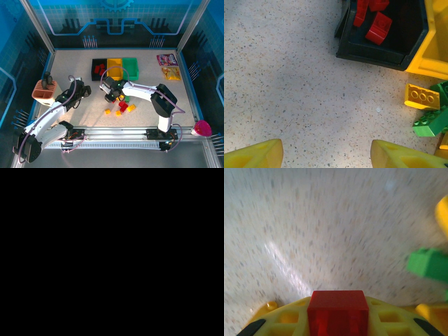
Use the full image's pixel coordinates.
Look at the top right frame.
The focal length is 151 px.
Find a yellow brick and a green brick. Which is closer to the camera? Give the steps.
Yellow brick: at (421, 96), depth ≈ 25.4 cm
Green brick: at (428, 124), depth ≈ 22.7 cm
Compare the depths: 22.7 < 25.4
Closer to the camera: green brick
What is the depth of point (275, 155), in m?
0.08
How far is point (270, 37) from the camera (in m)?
0.24
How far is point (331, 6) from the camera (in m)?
0.28
